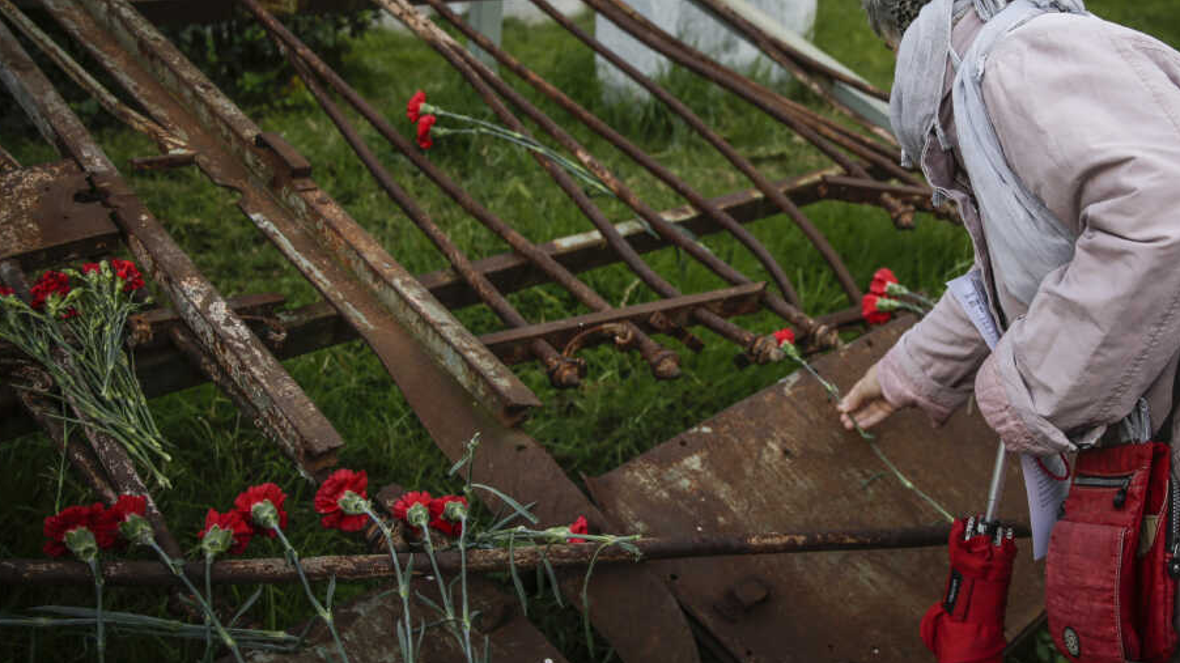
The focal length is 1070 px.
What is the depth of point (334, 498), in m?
1.396
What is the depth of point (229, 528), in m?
1.381
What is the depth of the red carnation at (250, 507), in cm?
139.2
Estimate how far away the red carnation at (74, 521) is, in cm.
131.3
